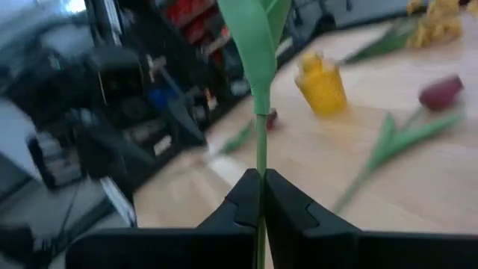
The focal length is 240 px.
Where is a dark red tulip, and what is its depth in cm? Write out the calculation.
Location: (438, 94)
Endpoints: (437, 83), (447, 108)
Apparent size = sqrt((447 - 437)^2 + (108 - 83)^2) = 27 px
Physical size ≈ 3.3 cm
Distance = focal length * physical size / apparent size = 240 * 3.3 / 27 = 29.3 cm
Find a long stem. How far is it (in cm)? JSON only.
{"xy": [261, 120], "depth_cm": 10.3}
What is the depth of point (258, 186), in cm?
8.5
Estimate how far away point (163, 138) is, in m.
0.27
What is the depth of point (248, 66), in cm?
9.4
